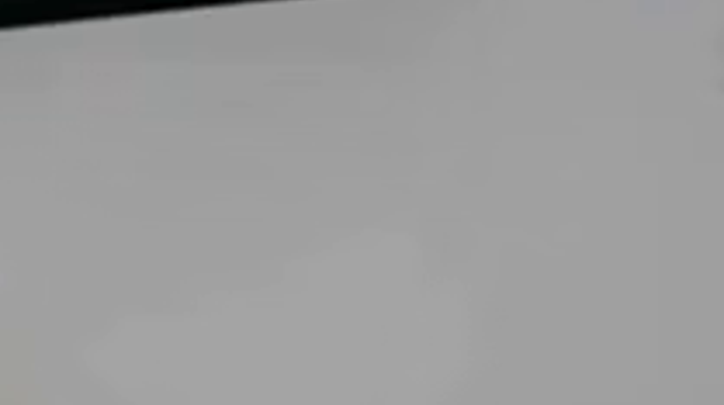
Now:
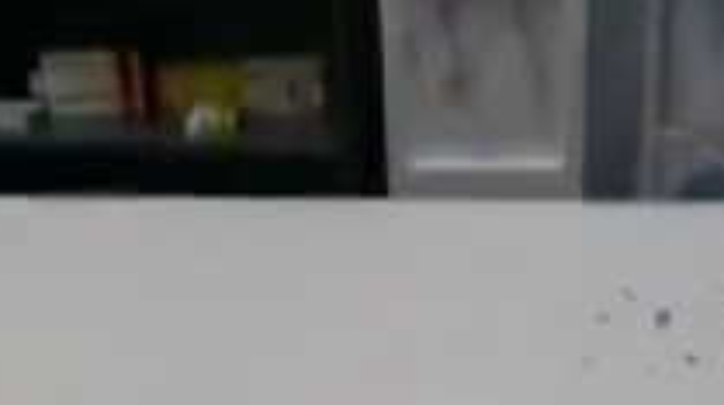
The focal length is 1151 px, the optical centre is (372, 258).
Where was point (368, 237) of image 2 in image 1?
[459, 23]
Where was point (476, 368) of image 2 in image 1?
[624, 161]
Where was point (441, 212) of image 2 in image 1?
out of view
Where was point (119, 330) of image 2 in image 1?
[188, 161]
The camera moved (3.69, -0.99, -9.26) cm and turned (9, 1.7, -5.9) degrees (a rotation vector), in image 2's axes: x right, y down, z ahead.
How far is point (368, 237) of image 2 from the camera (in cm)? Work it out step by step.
In image 1: (459, 23)
Lens distortion: small
Without the rotation = (459, 23) rotated by (-9, -1.7, 5.9) degrees = (437, 215)
Shift in x = 437 - 368 = 69 px
Pixels from centre = 437 - 372 = 65 px
Depth = (focal length * move right - pixels from centre * move ahead) / shift = (1151 * 3.69 - 65 * (-9.26)) / 69 = (4247.19 - (-601.9)) / 69 = 4849.09 / 69 = 70.3 cm
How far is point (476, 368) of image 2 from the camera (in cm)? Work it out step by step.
In image 1: (624, 161)
Lens distortion: small
Without the rotation = (624, 161) rotated by (-9, -1.7, 5.9) degrees = (588, 366)
Shift in x = 588 - 476 = 112 px
Pixels from centre = 588 - 372 = 216 px
Depth = (focal length * move right - pixels from centre * move ahead) / shift = (1151 * 3.69 - 216 * (-9.26)) / 112 = (4247.19 - (-2000.16)) / 112 = 6247.35 / 112 = 55.8 cm
